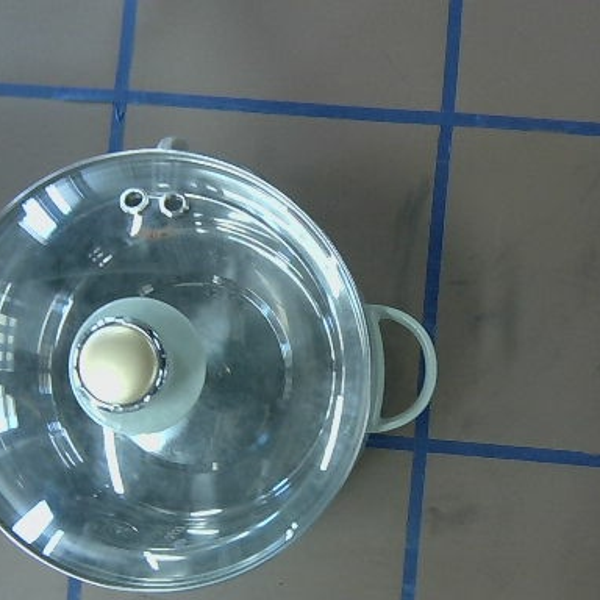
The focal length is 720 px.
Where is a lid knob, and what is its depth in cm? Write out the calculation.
Location: (122, 358)
Opposite edges: (89, 332), (150, 394)
Apparent size = sqrt((150 - 89)^2 + (394 - 332)^2) = 87 px
Real size ≈ 4.0 cm
Depth = focal length * real size / apparent size = 720 * 4.0 / 87 = 33.1 cm
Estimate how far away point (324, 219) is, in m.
0.528
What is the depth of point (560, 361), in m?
0.520
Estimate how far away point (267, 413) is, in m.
0.475
